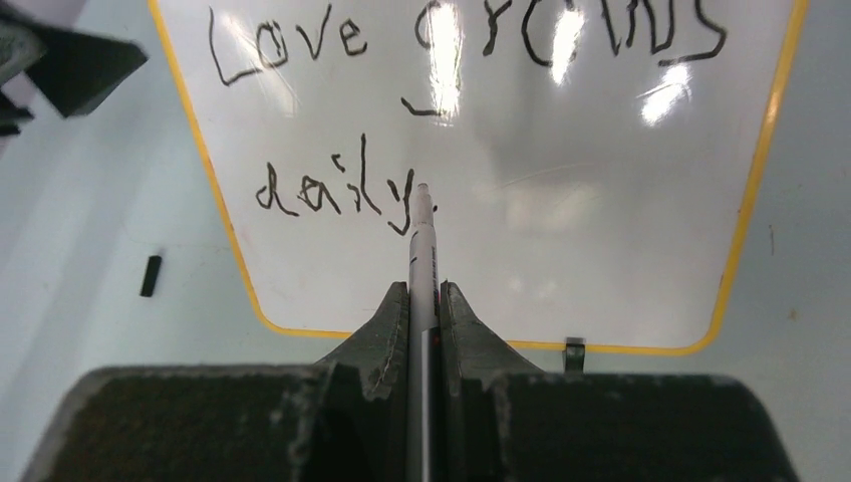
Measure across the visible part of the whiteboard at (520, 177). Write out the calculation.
Actual size ≈ 34.6 cm
Opposite edges: (210, 177), (759, 177)
Apparent size = 759 - 210 = 549 px
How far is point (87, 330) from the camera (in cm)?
43.6
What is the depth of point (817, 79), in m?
0.367
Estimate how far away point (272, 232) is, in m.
0.319
